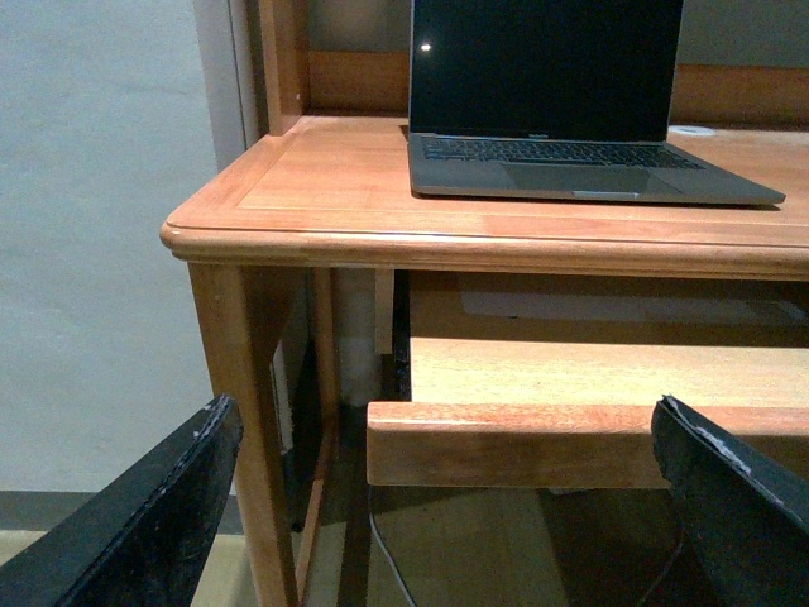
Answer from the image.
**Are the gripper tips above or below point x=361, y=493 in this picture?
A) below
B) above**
B

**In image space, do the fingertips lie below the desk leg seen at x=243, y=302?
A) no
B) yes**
B

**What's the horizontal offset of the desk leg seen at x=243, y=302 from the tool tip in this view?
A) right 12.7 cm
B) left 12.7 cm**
B

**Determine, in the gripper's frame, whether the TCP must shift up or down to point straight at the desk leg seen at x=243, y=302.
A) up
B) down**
B

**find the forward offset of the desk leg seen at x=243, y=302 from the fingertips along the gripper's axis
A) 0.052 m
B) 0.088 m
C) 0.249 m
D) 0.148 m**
C

